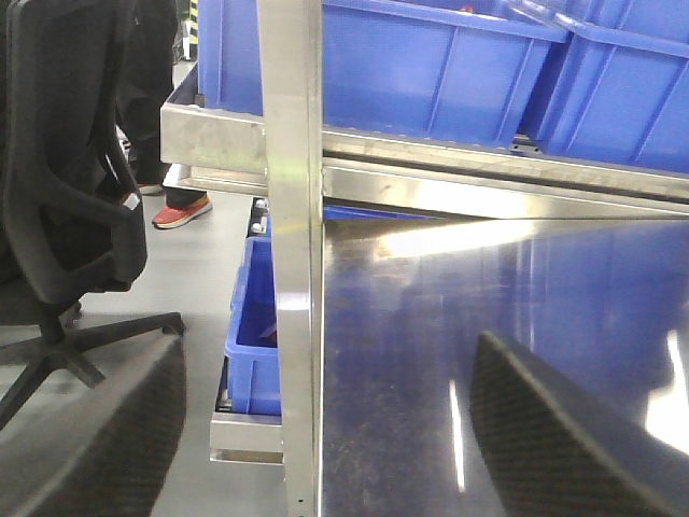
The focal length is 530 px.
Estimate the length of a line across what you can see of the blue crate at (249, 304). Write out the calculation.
Actual size ≈ 34.8 cm
Endpoints: (247, 239), (254, 413)
Size in the image = √((254 - 247)² + (413 - 239)²) = 174 px
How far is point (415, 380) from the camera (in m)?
0.430
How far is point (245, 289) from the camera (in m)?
0.997
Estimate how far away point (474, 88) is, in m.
0.726
